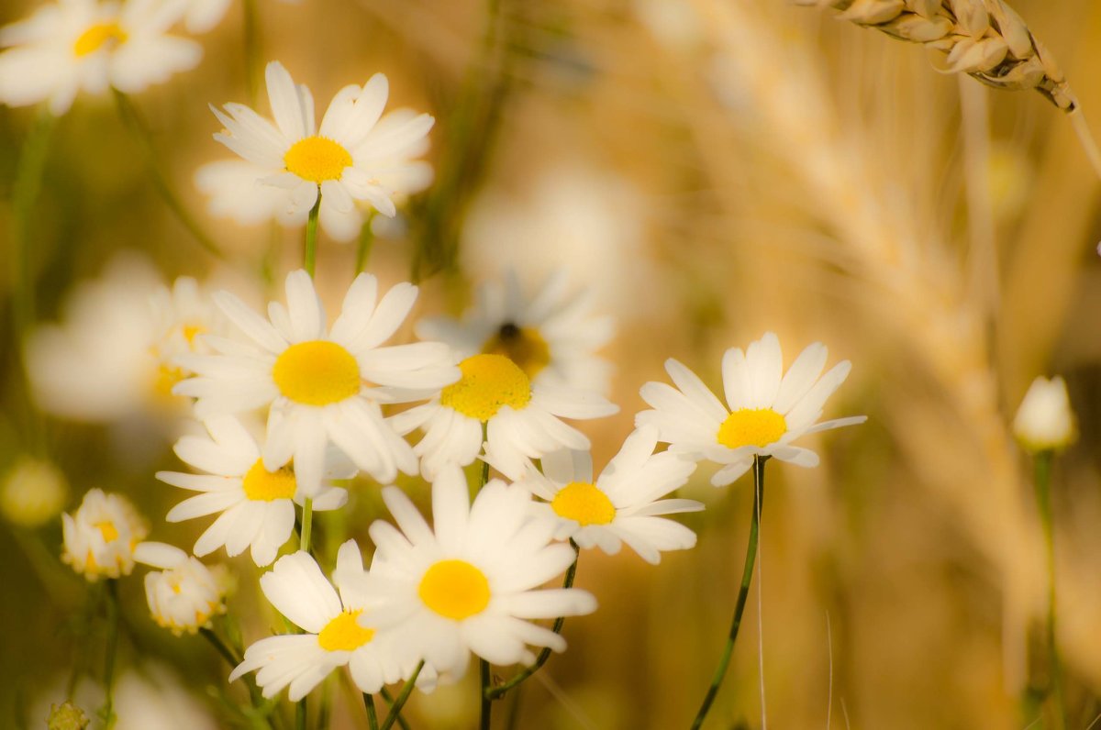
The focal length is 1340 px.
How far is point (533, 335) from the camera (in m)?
0.16
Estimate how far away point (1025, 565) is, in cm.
18.4
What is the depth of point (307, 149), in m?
0.12
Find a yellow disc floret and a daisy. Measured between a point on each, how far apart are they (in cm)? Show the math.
Yellow disc floret: pixel (488, 387), depth: about 12.4 cm
Daisy: pixel (320, 378), depth: about 11.1 cm
Gap in the image plane: about 1.3 cm
Depth gap = 12.4 - 11.1 = 1.3 cm
Distance = sqrt(gap in the image plane^2 + depth gap^2) = sqrt(1.3^2 + 1.3^2) = 1.8 cm
